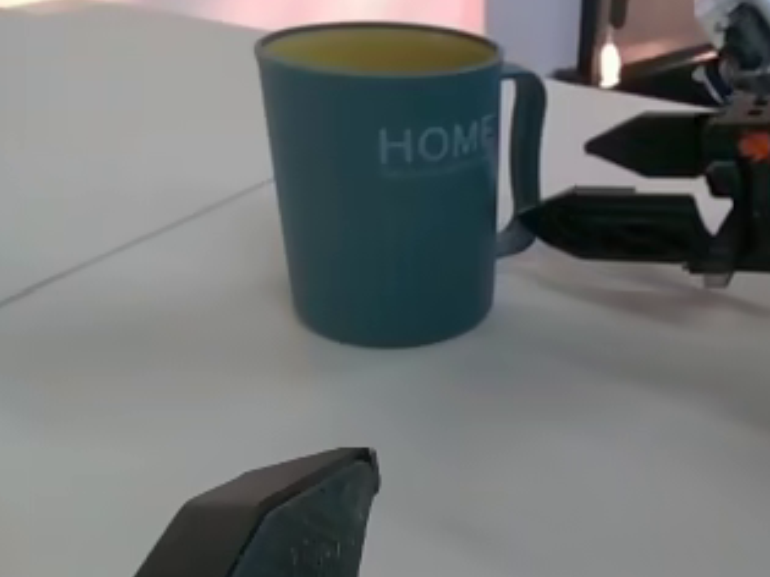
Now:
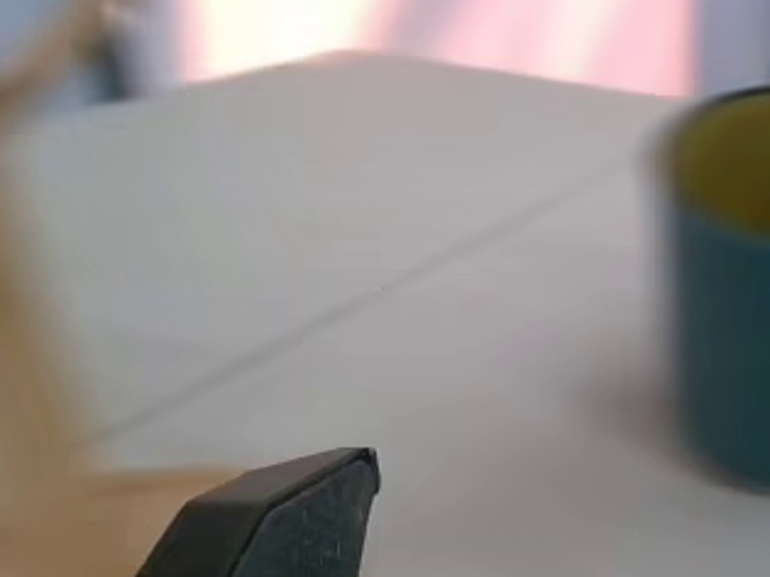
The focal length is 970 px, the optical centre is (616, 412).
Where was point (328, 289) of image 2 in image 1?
[16, 268]
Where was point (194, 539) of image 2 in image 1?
on the gripper
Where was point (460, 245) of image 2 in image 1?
[183, 218]
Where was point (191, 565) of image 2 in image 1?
on the gripper
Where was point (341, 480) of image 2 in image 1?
on the gripper
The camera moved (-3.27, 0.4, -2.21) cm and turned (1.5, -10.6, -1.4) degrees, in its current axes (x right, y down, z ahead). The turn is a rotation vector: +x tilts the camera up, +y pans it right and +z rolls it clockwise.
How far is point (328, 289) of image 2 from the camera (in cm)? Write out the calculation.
Same point in image 1: (16, 268)
Lens distortion: too large to triangulate
Depth ≈ 45.1 cm
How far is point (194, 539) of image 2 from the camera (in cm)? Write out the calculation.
Same point in image 1: it moves with the camera, so can't triangulate
Depth ≈ 7.4 cm
